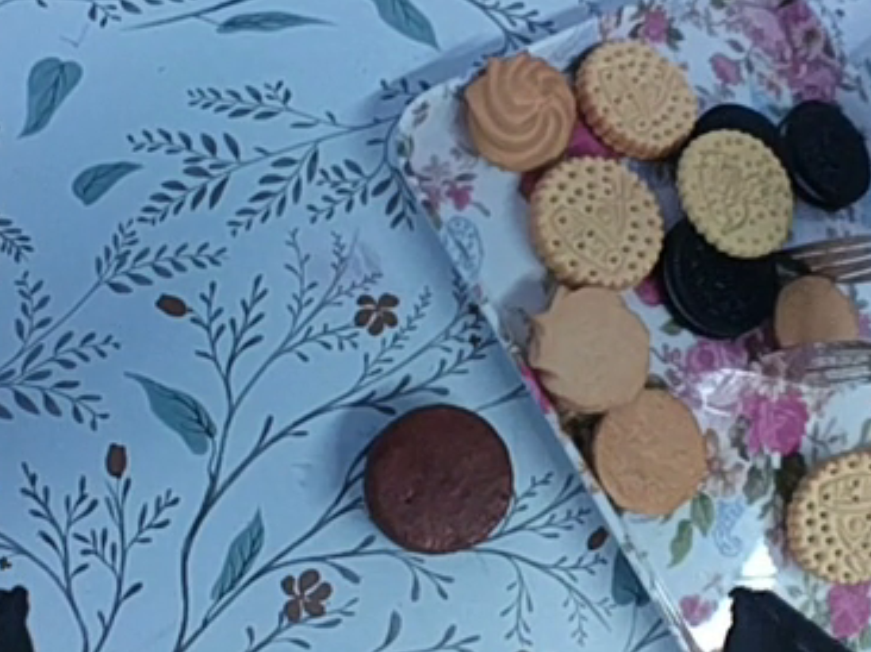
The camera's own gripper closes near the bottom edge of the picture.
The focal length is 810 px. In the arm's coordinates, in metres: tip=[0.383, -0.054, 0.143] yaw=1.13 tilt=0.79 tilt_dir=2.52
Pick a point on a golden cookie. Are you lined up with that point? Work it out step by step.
Golden cookie: at (598, 222)
Spot straight below the gripper: (293, 565)
Error right in the picture ≈ 0.097 m
Error up in the picture ≈ 0.108 m
Picture right, in the arm's axes = (cos(yaw), sin(yaw)) = (cos(1.13), sin(1.13)) = (0.427, 0.904)
Picture up, in the arm's axes = (-sin(yaw), cos(yaw)) = (-0.904, 0.427)
Move = error right × picture right + error up × picture up = 0.097 × (0.427, 0.904) + 0.108 × (-0.904, 0.427) = (-0.056, 0.134) m
Goal = tip + move = (0.383, -0.054) + (-0.056, 0.134) = (0.327, 0.080) m
Distance to move = √((-0.056)² + 0.134²) = 0.145 m
Lined up (within 0.02 m)? 0.145 ≥ 0.02, so no
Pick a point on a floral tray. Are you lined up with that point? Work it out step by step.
Floral tray: at (750, 44)
Spot straight below the gripper: (293, 565)
Error right in the picture ≈ 0.189 m
Error up in the picture ≈ 0.201 m
Picture right, in the arm's axes = (cos(yaw), sin(yaw)) = (cos(1.13), sin(1.13)) = (0.427, 0.904)
Picture up, in the arm's axes = (-sin(yaw), cos(yaw)) = (-0.904, 0.427)
Move = error right × picture right + error up × picture up = 0.189 × (0.427, 0.904) + 0.201 × (-0.904, 0.427) = (-0.101, 0.257) m
Goal = tip + move = (0.383, -0.054) + (-0.101, 0.257) = (0.282, 0.203) m
Distance to move = √((-0.101)² + 0.257²) = 0.276 m
Lined up (within 0.02 m)? 0.276 ≥ 0.02, so no
